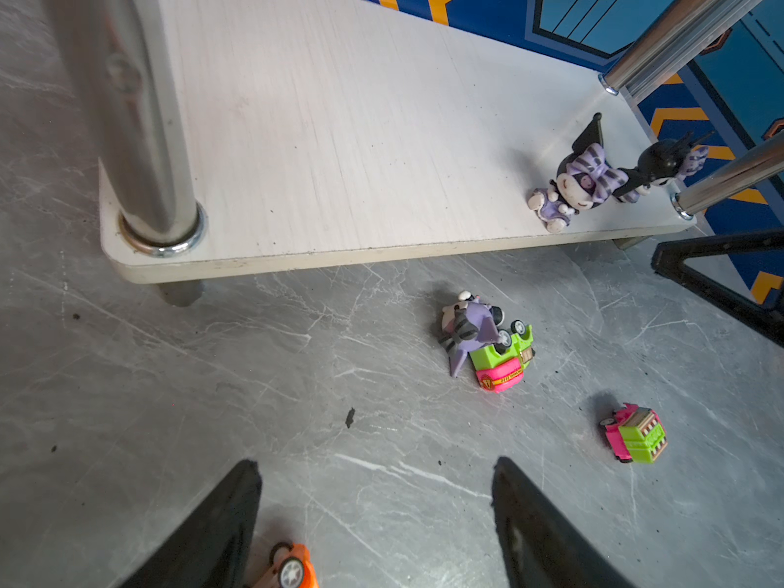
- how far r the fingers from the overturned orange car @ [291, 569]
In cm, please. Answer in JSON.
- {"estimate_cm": 8.5}
